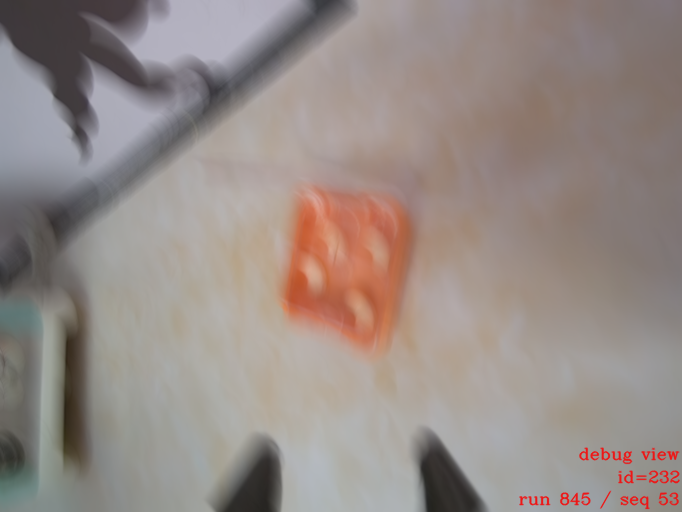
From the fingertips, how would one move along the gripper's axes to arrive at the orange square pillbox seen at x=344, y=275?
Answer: 0 centimeters left, 0 centimeters up, 10 centimeters forward
